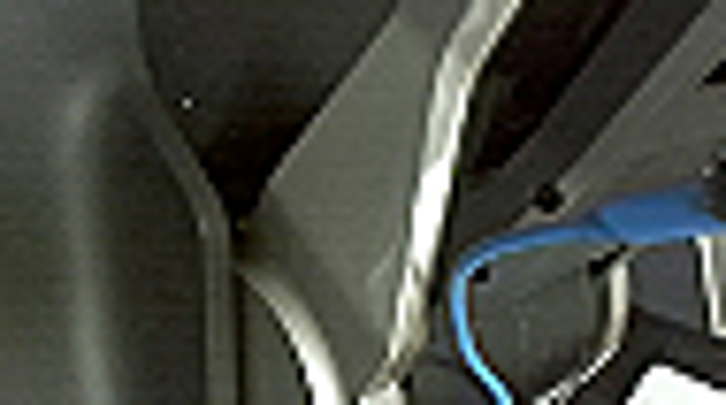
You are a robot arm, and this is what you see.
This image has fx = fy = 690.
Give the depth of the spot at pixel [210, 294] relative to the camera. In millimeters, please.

Estimated at 228 mm.

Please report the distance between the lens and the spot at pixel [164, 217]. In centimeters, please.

Estimated at 22.8 cm.

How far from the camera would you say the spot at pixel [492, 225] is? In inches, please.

7.6 in or so.

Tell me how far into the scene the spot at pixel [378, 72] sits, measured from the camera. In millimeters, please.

Roughly 203 mm.

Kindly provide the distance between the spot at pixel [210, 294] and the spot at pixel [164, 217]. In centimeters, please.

It's about 3.0 cm.

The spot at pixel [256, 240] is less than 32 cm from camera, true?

Yep

